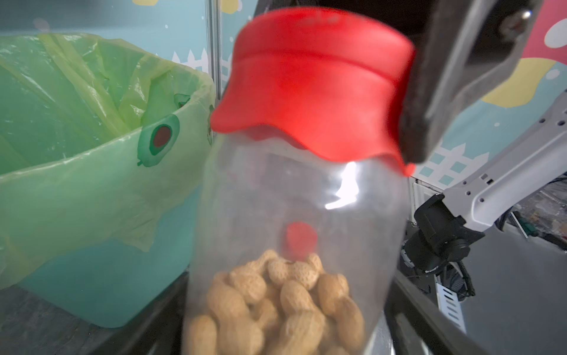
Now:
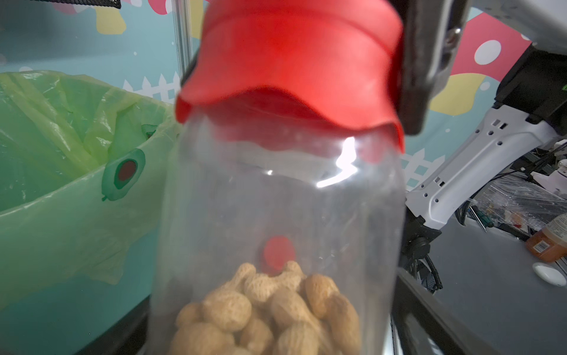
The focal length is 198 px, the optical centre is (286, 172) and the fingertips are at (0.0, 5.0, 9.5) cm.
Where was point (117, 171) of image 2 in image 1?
[152, 136]
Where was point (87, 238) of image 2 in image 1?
[122, 203]
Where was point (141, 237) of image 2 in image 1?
[172, 208]
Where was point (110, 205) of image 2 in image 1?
[145, 171]
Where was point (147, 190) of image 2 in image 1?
[180, 161]
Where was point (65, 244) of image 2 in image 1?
[101, 206]
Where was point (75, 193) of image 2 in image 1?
[113, 154]
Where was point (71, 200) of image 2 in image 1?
[108, 161]
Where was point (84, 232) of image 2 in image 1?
[120, 196]
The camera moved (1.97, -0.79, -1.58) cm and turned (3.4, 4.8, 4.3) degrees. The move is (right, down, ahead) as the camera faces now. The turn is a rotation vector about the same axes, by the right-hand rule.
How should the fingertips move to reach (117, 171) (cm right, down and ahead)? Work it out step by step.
In image 1: (152, 136)
Lens distortion: small, but non-square pixels can throw off triangulation
Depth by eye ≈ 14.5 cm
Right of the camera = (x − centre x) × depth / focal length = (117 − 286) × 14.5 / 198 = -12.4 cm
Down from the camera = (y − centre y) × depth / focal length = (171 − 172) × 14.5 / 198 = -0.1 cm
Offset = (right, down, depth) − fingertips = (-12.4, -0.1, 14.5) − (0.0, 5.0, 9.5) = (-12.4, -5.1, 5.0) cm
Is that point where the fingertips would close? no
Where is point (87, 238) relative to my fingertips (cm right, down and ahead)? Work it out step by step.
In image 1: (122, 203)
Lens distortion: small
Corrected for the turn = (122, 203) rotated by (-3.4, -4.8, -4.3) degrees = (93, 232)
Parallax in x = 93 − 87 = 6 px, too small to triangulate
Depth by eye ≈ 14.3 cm
Right of the camera ≈ -14.4 cm
Down from the camera ≈ 4.5 cm
Offset = (right, down, depth) − fingertips = (-14.4, 4.5, 14.3) − (0.0, 5.0, 9.5) = (-14.4, -0.5, 4.8) cm
Is that point where the fingertips would close? no
